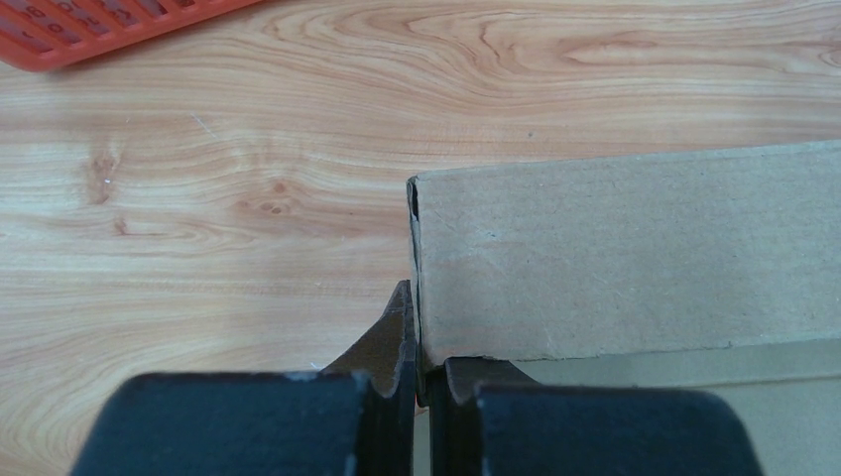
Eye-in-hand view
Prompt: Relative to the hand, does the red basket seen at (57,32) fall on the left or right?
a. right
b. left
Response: b

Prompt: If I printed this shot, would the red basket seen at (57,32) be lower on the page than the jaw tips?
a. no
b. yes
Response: a

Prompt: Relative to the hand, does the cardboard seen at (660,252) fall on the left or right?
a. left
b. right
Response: b

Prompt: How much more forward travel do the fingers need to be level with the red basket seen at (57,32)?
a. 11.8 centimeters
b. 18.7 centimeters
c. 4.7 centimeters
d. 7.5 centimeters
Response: a

